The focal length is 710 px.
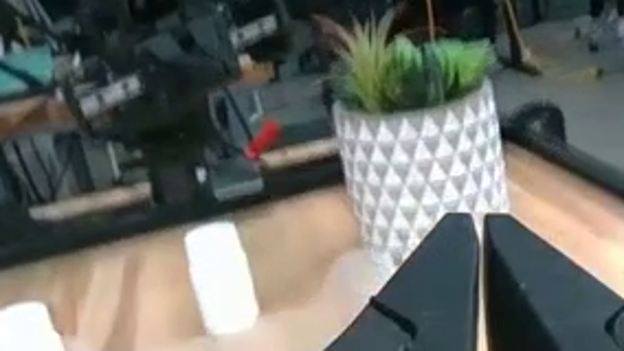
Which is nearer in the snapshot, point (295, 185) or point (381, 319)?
point (381, 319)

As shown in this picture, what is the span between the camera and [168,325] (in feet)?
1.84

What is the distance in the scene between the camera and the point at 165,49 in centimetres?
56.7

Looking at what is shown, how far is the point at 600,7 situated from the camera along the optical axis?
3.86m

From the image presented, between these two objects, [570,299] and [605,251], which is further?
[605,251]

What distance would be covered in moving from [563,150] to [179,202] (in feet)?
1.29

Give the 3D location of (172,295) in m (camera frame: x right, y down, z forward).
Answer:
(-0.110, 0.097, 0.614)

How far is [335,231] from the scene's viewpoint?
0.66 metres

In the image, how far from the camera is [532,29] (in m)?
4.64

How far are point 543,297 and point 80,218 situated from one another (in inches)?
29.29

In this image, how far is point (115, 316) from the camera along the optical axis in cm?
59.8

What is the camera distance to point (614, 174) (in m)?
0.60

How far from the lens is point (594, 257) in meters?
0.51

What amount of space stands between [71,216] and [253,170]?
192 mm

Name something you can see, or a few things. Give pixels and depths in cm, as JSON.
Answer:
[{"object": "plant", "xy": [416, 143], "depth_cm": 52.1}]

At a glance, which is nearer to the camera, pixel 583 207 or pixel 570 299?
pixel 570 299

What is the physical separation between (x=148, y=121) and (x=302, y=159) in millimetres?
262

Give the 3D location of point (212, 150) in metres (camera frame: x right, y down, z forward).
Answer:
(-0.101, -0.027, 0.773)
